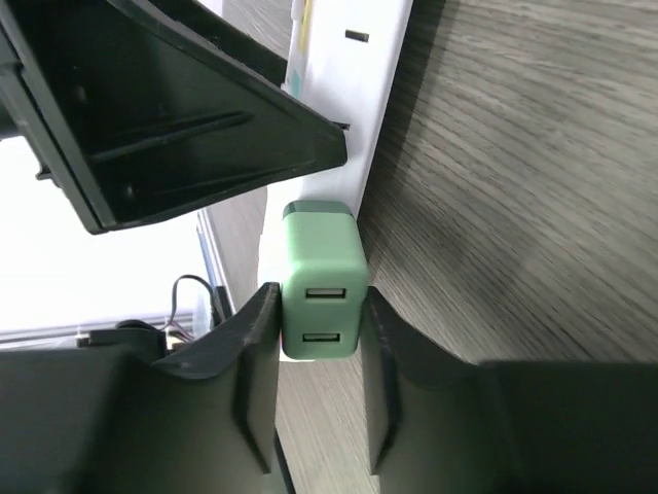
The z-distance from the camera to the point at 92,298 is 698mm.
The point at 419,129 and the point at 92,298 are 721mm apart.
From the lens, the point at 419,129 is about 153mm away.
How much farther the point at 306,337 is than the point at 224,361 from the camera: 57mm.
